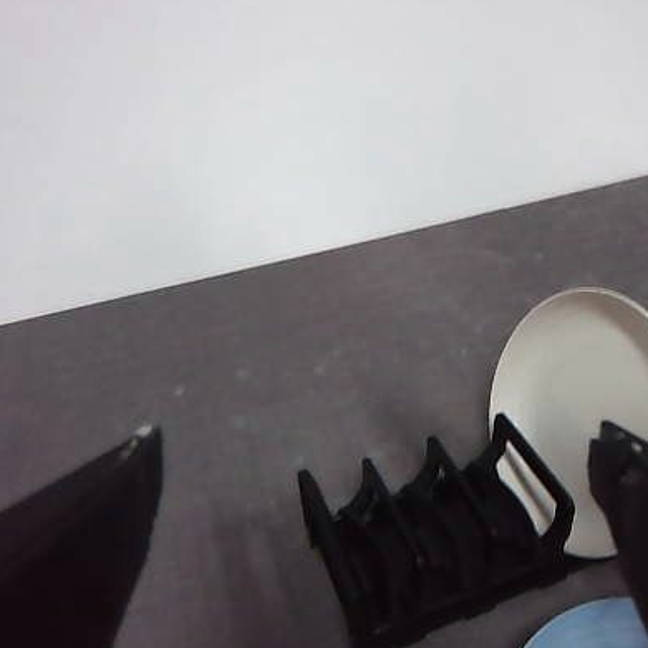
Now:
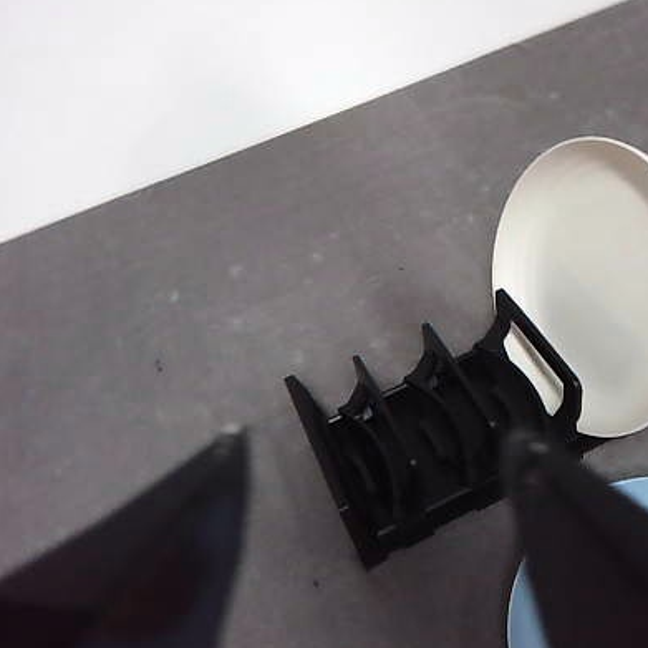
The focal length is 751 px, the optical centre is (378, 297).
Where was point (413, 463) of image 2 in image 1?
[419, 561]
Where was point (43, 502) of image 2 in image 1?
hidden
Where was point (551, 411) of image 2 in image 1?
[540, 531]
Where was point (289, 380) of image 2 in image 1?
[301, 473]
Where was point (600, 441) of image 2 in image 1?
[585, 563]
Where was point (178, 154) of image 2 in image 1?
[193, 263]
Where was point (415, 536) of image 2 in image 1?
[408, 638]
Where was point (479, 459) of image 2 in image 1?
[474, 568]
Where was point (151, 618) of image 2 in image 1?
on the gripper
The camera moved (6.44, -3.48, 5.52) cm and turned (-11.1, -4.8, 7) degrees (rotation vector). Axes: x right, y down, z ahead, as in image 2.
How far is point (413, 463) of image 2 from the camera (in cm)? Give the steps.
Same point in image 1: (419, 561)
Lens distortion: small
Corrected for the turn = (419, 561) rotated by (11.1, 4.8, -7) degrees = (501, 398)
Shift in x = 501 − 413 = 88 px
Pixels from centre = 501 − 378 = 123 px
Depth = (focal length × move right − pixels from centre × move ahead) / shift = (751 × 6.44 − 123 × 5.52) / 88 = (4836.44 − 678.96) / 88 = 4157.48 / 88 = 47.2 cm
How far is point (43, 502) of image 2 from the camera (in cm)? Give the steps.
Same point in image 1: hidden, so can't triangulate
Estimated depth ≈ 59.5 cm
